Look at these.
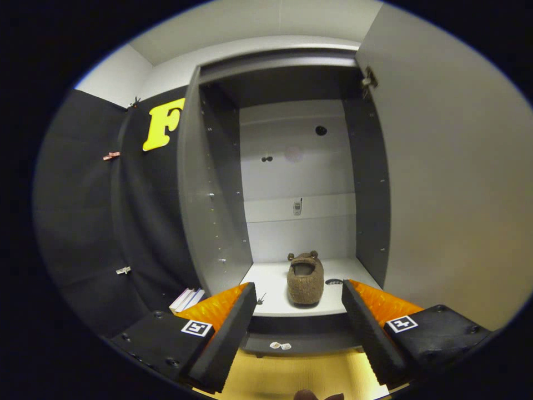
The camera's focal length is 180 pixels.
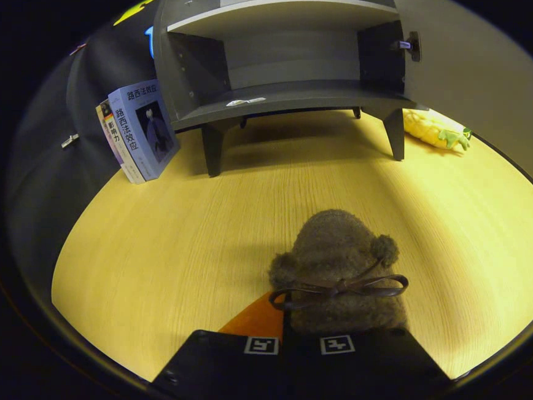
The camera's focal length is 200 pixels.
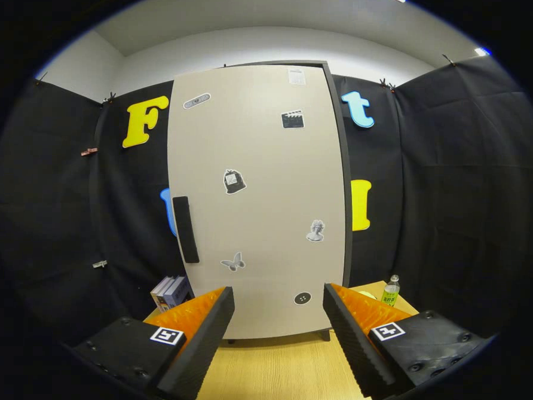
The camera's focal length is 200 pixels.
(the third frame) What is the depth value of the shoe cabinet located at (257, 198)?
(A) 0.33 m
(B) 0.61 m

A

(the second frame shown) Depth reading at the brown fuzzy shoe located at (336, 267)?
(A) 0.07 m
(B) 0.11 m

B

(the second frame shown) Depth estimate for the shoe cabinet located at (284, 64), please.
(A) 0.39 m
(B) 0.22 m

A

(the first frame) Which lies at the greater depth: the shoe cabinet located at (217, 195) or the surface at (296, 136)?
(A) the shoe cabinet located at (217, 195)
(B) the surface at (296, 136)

B

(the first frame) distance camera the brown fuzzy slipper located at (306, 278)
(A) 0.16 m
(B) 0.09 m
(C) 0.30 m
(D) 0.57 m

C

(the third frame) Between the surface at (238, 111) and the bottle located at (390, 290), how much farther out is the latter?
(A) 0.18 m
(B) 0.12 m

A

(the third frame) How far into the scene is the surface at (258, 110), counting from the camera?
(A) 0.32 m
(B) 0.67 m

A

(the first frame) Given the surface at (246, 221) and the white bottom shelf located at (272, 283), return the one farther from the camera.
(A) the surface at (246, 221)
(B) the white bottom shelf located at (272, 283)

A

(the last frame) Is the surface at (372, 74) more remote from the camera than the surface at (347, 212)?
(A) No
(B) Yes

B

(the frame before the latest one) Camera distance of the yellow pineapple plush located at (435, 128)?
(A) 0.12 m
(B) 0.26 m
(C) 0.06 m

B

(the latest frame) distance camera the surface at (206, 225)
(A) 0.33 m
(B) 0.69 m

A

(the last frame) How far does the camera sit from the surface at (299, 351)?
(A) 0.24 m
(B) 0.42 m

B

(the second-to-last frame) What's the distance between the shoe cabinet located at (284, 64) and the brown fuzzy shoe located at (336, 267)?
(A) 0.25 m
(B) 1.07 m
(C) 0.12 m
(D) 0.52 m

D

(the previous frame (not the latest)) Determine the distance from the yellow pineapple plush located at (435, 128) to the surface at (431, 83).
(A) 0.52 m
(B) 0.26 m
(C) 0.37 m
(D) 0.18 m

D

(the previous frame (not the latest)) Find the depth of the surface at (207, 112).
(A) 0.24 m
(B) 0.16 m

A

